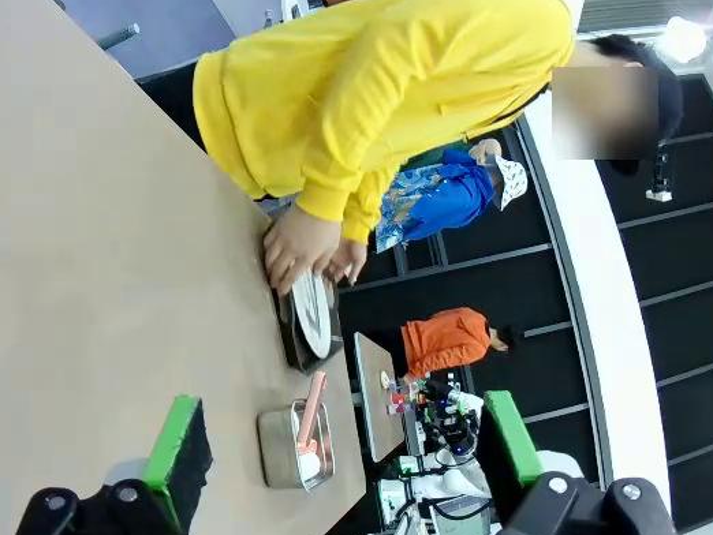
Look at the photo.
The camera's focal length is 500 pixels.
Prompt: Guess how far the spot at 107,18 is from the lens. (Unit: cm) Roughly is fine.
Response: About 174 centimetres.

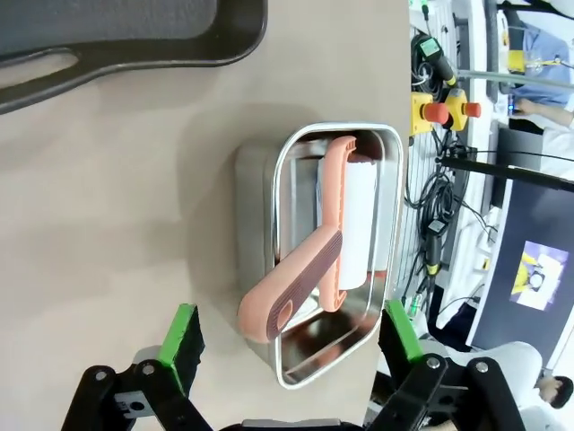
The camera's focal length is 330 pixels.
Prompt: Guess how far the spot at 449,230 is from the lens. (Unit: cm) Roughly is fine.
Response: About 87 centimetres.

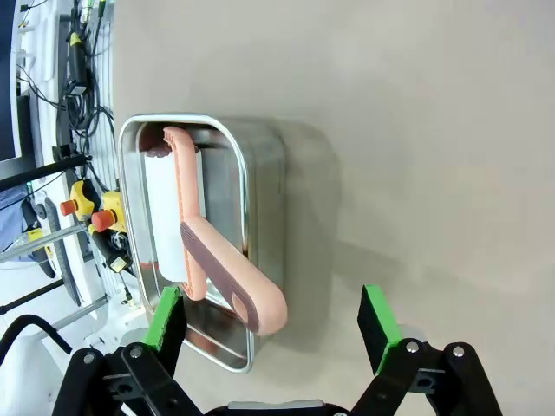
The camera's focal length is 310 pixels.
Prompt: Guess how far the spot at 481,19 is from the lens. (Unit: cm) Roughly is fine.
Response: About 11 centimetres.

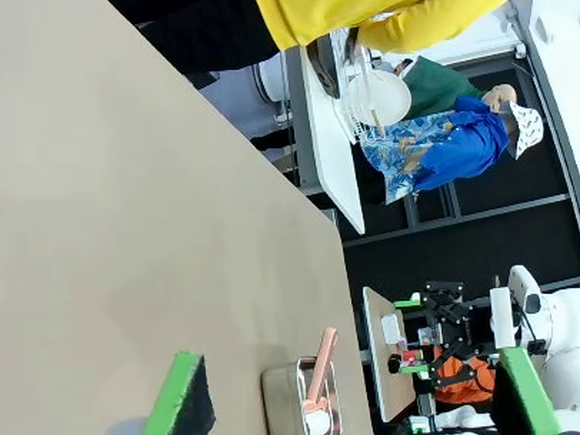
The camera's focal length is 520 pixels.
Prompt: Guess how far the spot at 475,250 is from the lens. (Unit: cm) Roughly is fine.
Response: About 375 centimetres.

